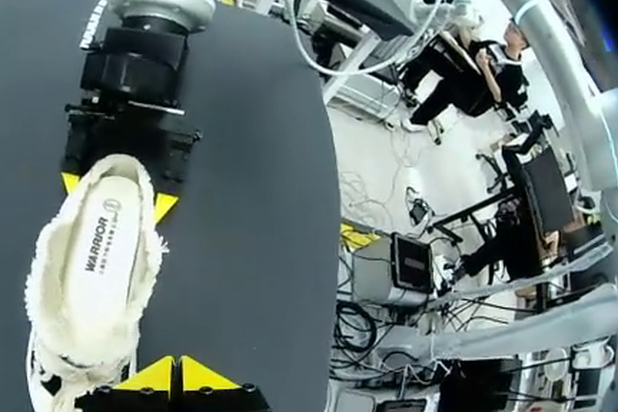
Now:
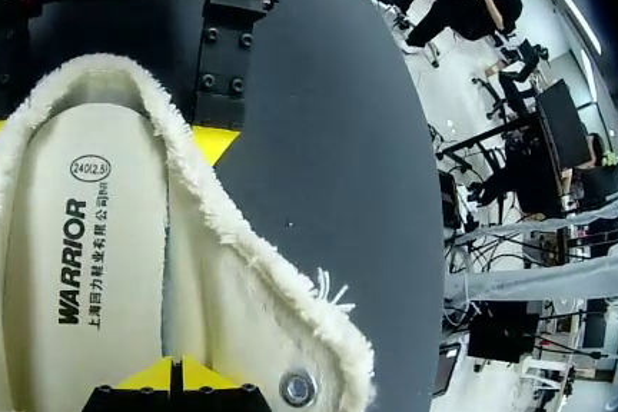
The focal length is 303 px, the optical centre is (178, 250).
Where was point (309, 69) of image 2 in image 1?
[242, 161]
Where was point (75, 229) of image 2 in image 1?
[100, 230]
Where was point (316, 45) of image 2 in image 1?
[254, 143]
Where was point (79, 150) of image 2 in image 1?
[108, 196]
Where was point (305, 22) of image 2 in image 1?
[251, 127]
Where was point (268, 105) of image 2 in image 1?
[208, 183]
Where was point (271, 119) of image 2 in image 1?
[208, 191]
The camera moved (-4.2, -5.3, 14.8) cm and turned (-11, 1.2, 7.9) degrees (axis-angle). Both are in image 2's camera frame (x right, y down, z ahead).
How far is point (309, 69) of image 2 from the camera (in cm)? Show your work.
In image 1: (242, 161)
Lens distortion: too large to triangulate
Depth ≈ 16.9 cm
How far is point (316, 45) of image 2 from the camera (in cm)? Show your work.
In image 1: (254, 143)
Lens distortion: too large to triangulate
Depth ≈ 17.3 cm
